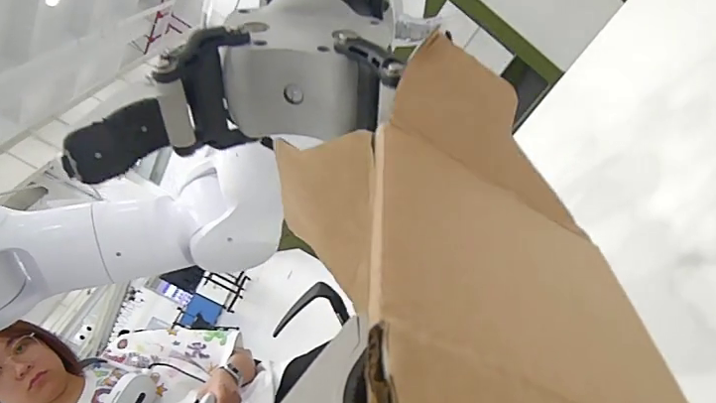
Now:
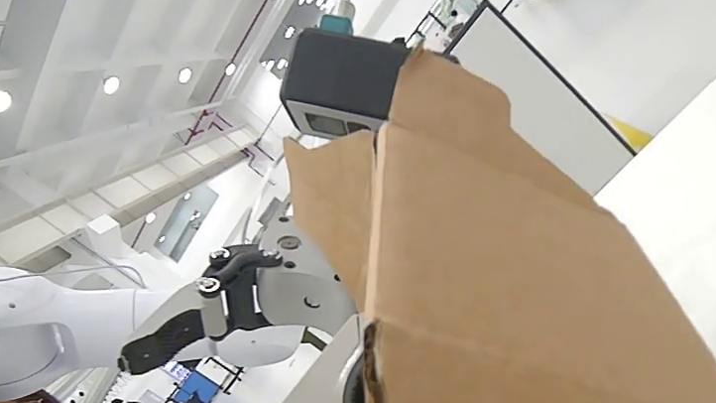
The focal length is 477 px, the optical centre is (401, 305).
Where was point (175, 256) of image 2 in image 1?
[155, 179]
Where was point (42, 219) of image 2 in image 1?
[9, 156]
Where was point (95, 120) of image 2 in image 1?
[43, 39]
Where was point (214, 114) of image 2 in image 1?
[169, 15]
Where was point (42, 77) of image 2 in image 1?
out of view
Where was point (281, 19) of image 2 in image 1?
out of view
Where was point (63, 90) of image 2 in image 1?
[3, 9]
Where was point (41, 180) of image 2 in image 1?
out of view
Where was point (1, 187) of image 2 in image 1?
out of view
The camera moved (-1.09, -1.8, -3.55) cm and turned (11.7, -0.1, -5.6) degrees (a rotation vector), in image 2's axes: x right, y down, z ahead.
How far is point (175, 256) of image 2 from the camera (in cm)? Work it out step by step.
In image 1: (155, 179)
Lens distortion: small
Without the rotation = (155, 179) rotated by (-11.7, 0.1, 5.6) degrees = (173, 257)
Parallax in x = 173 - 175 = -2 px, too small to triangulate
Depth by eye ≈ 614.0 cm
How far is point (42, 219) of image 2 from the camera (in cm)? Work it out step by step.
In image 1: (9, 156)
Lens distortion: too large to triangulate
Depth by eye ≈ 502.6 cm
